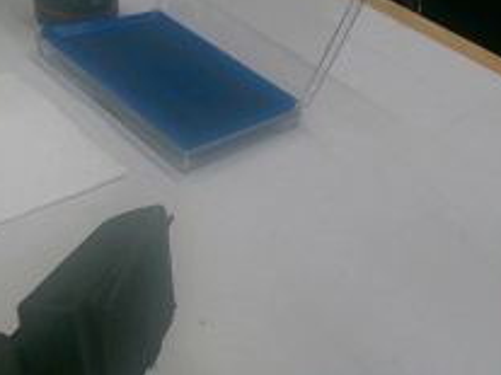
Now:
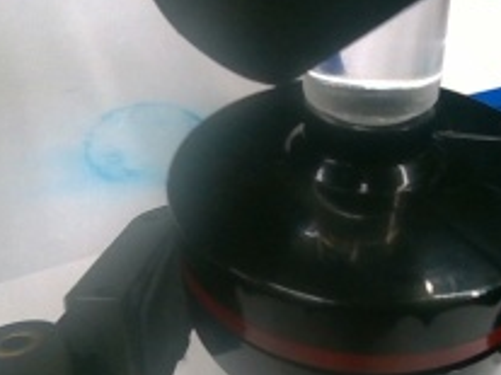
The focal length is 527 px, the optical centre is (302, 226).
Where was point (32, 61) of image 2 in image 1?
out of view
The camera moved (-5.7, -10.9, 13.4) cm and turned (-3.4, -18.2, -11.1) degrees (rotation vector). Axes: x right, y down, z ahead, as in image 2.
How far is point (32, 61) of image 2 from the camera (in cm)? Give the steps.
In image 1: out of view, so can't triangulate
Depth ≈ 21.1 cm
